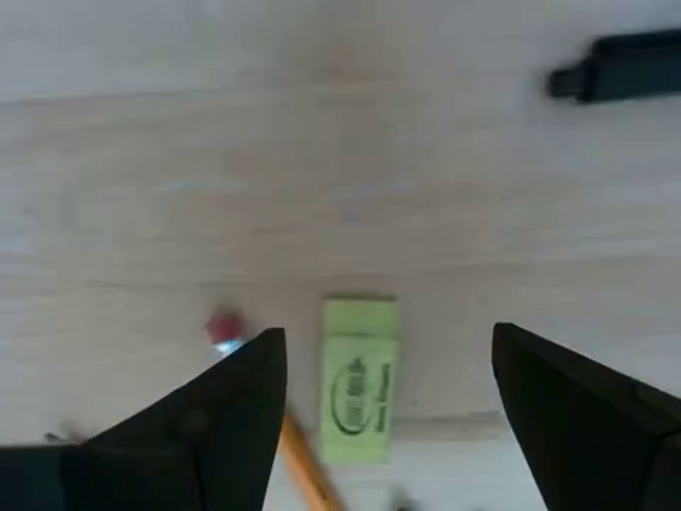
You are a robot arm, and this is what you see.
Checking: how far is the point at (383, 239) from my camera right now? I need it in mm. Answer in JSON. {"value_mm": 109}
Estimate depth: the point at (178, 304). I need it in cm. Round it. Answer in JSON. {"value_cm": 11}
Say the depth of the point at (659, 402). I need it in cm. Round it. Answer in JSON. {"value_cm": 7}
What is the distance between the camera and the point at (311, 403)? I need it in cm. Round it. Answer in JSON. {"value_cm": 12}
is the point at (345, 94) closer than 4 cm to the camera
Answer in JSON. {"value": false}
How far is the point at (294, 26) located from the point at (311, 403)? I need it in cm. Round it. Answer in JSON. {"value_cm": 9}
